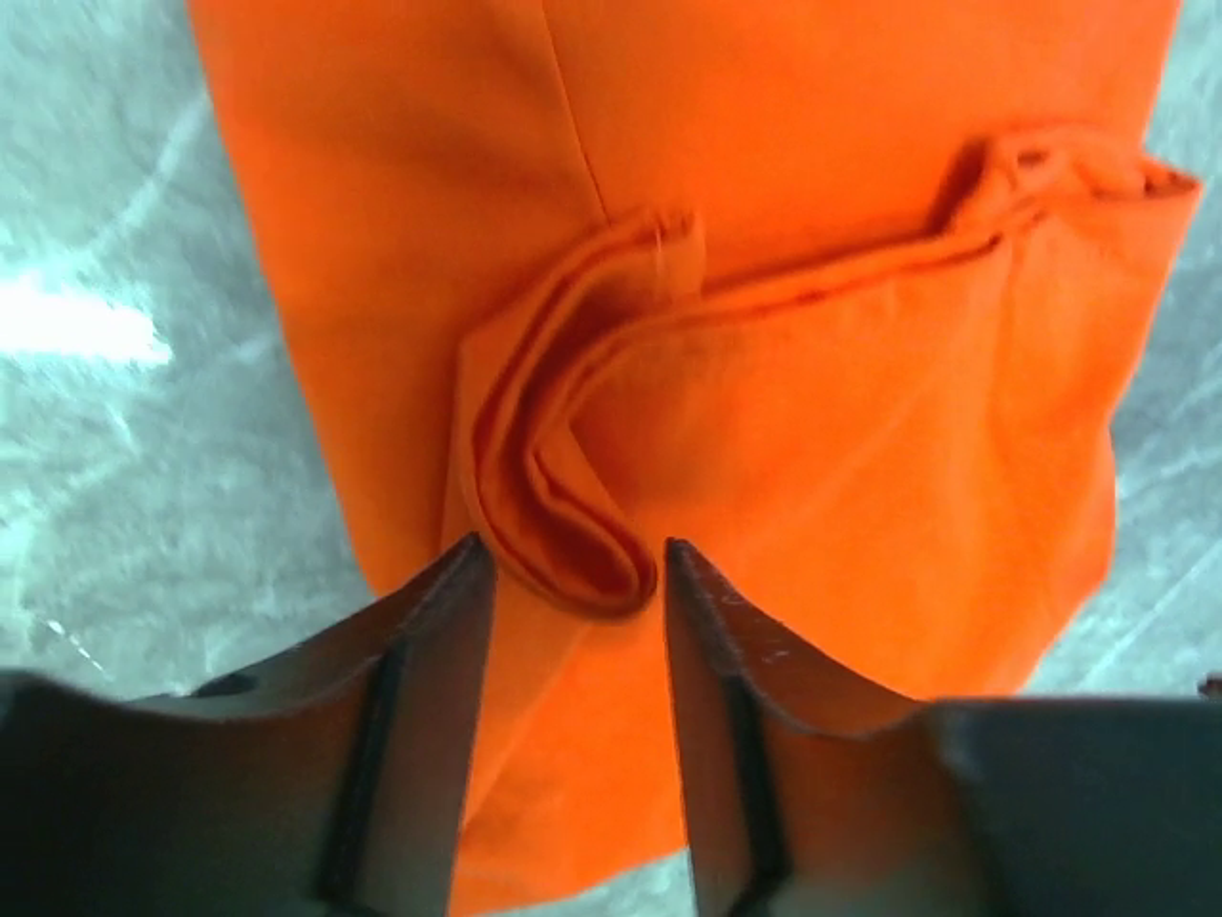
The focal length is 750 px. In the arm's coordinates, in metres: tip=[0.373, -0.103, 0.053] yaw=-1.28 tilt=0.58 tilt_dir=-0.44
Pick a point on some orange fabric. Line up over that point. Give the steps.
Orange fabric: pixel (783, 285)
Going straight down, the gripper lands at: (558, 522)
Offset right in the image ~ 0.053 m
Offset up in the image ~ 0.046 m
Image right, in the arm's axes = (cos(yaw), sin(yaw)) = (cos(-1.28), sin(-1.28)) = (0.287, -0.958)
Image up, in the arm's axes = (-sin(yaw), cos(yaw)) = (0.958, 0.287)
Move = offset right * image right + offset up * image up = 0.053 * (0.287, -0.958) + 0.046 * (0.958, 0.287) = (0.059, -0.038) m
New position = tip + move = (0.373, -0.103) + (0.059, -0.038) = (0.432, -0.141) m
Distance to move = sqrt(0.059**2 + (-0.038)**2) = 0.070 m
Lined up before moving (within 0.02 m)? 0.070 >= 0.02, so no
